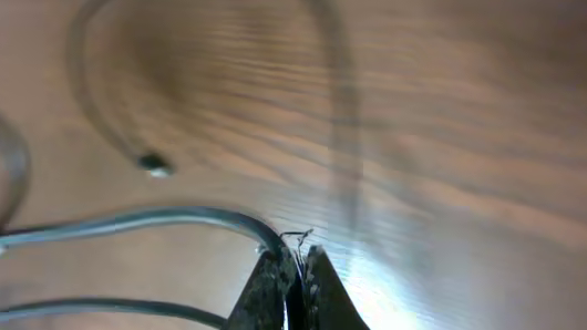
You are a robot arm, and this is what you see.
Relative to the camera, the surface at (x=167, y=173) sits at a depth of 323mm.
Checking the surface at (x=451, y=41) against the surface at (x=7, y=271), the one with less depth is the surface at (x=451, y=41).
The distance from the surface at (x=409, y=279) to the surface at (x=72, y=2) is 424mm.
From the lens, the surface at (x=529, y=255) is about 211mm away.
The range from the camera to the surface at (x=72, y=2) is 376mm.
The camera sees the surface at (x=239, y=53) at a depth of 291mm.
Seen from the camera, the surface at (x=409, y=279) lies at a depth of 240mm.
